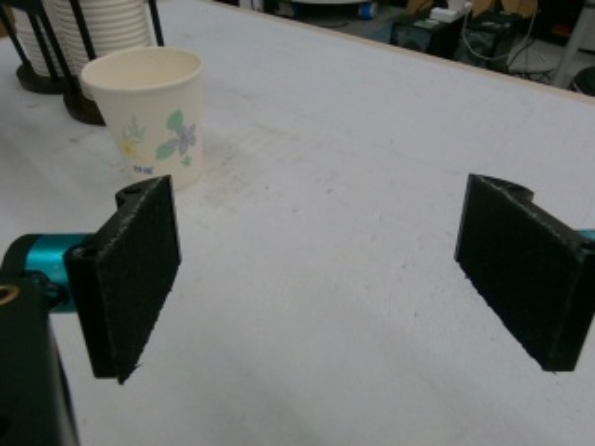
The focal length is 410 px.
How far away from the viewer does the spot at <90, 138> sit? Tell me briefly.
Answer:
About 33.8cm from the camera.
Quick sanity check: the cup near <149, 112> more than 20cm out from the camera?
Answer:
yes
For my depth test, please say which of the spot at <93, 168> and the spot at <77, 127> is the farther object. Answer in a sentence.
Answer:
The spot at <77, 127> lies farther out.
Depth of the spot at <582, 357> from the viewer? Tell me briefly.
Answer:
Maybe 19.5cm.
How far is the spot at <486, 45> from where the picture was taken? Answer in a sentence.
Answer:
I'd estimate 156.4cm.
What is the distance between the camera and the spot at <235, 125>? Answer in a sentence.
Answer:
It's roughly 35.7cm from the lens.
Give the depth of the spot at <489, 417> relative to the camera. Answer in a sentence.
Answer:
The camera is 17.3cm from the spot at <489, 417>.
